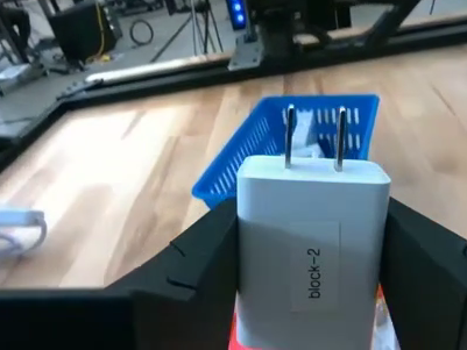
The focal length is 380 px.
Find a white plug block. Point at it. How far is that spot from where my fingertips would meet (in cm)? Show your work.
Where the fingertips would meet: pixel (309, 210), depth ≈ 11.0 cm
White plug block: pixel (311, 208), depth ≈ 8.3 cm
Ahead = object depth − fingertip depth = 8.3 − 11.0 = -2.7 cm
Right of the fingertips ≈ -0.2 cm
Down from the fingertips ≈ -0.5 cm
Straight-line distance = √(ahead² + right² + down²) = √((-2.7)² + (-0.2)² + (-0.5)²) = 2.8 cm
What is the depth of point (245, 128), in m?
0.33
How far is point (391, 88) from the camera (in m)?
0.47
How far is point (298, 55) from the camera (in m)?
0.56
